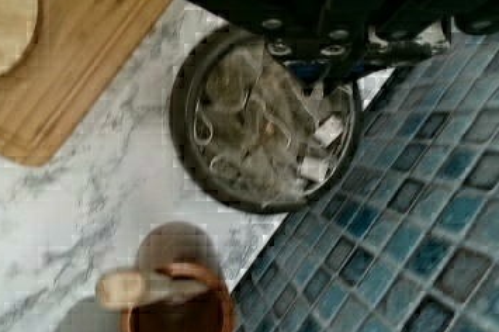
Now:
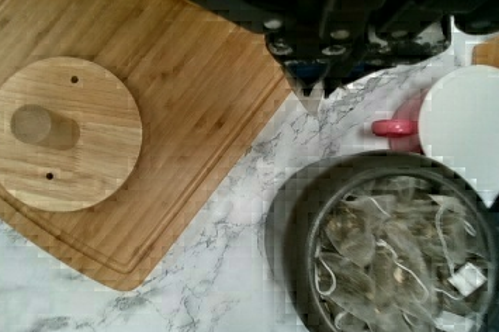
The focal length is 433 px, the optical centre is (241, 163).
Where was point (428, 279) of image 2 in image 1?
[293, 131]
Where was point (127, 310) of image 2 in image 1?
[36, 187]
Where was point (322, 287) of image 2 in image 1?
[201, 138]
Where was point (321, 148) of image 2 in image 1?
hidden
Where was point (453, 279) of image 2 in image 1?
[317, 133]
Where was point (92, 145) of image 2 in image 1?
out of view
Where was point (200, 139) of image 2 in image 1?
[101, 19]
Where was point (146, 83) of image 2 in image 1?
out of view
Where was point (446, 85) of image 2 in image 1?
out of view
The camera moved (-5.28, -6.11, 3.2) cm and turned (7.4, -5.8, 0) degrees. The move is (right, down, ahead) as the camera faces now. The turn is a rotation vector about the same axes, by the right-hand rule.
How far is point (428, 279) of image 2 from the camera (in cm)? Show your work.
Same point in image 1: (293, 131)
Lens distortion: small
Corrected for the turn = (293, 131) rotated by (-7.4, 5.8, 0) degrees = (338, 187)
Parallax in y = 187 - 279 = -92 px
Pixels from centre = 187 - 163 = 24 px
Depth = (focal length * move down - pixels from centre * move ahead) / parallax = (433 * (-6.11) - 24 * 3.2) / (-92) = (-2645.63 - 76.8) / (-92) = -2722.43 / (-92) = 29.6 cm
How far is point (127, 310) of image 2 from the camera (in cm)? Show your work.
Same point in image 1: (36, 187)
Lens distortion: small
Corrected for the turn = (36, 187) rotated by (-7.4, 5.8, 0) degrees = (85, 242)
Parallax in y = 242 - 310 = -68 px
Pixels from centre = 242 - 163 = 79 px
Depth = (focal length * move down - pixels from centre * move ahead) / parallax = (433 * (-6.11) - 79 * 3.2) / (-68) = (-2645.63 - 252.8) / (-68) = -2898.43 / (-68) = 42.6 cm
